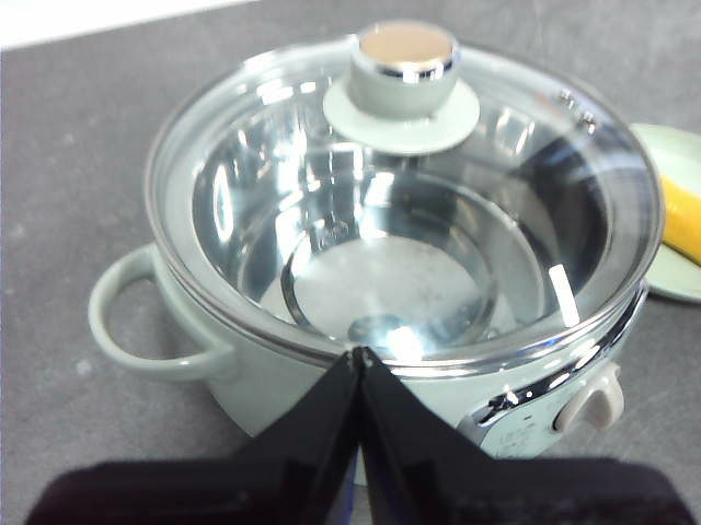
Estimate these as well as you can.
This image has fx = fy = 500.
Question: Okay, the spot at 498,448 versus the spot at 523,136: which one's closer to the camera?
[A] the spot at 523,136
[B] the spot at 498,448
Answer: B

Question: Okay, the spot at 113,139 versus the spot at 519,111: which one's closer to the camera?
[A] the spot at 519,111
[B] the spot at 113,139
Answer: A

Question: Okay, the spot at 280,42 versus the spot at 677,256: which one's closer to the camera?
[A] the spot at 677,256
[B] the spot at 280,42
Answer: A

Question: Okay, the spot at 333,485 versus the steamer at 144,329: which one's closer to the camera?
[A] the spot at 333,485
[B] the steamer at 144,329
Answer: A

